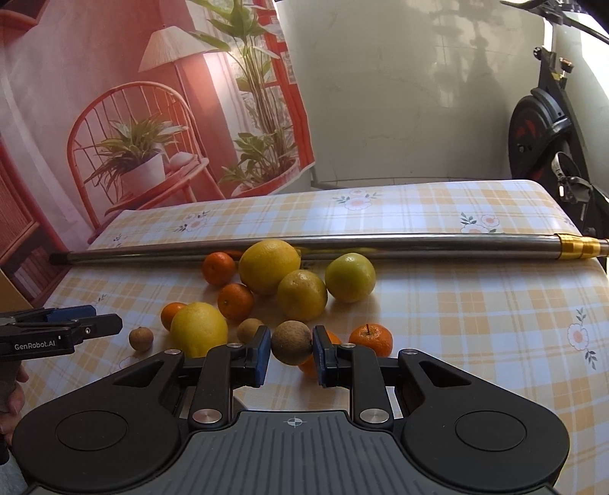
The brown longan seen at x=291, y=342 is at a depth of 13cm.
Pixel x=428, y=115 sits 107cm from the camera.
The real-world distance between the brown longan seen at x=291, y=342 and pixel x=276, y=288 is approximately 15cm.
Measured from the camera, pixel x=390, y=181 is 133cm away.
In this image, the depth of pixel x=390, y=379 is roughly 8cm.
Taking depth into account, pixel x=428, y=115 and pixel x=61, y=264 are 147cm apart.
